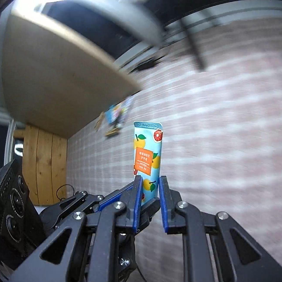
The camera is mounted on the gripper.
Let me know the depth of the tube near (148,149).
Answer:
4.5 inches
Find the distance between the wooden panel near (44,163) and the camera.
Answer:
20.2 inches
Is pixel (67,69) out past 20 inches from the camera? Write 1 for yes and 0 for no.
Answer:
0
